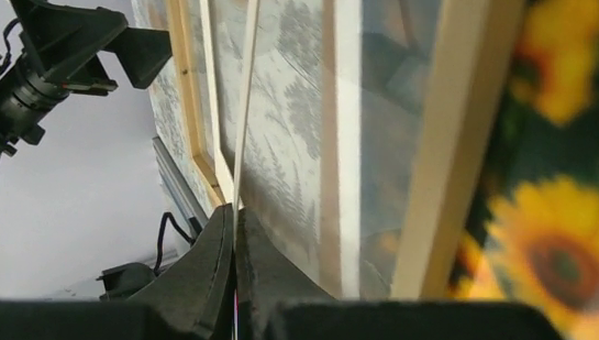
The point at (286, 297) is at a depth of 7.8 centimetres.
The frame rail at pixel (455, 103) is at a depth of 15.5 centimetres.
The mat at pixel (289, 92) is at a depth of 28.6 centimetres.
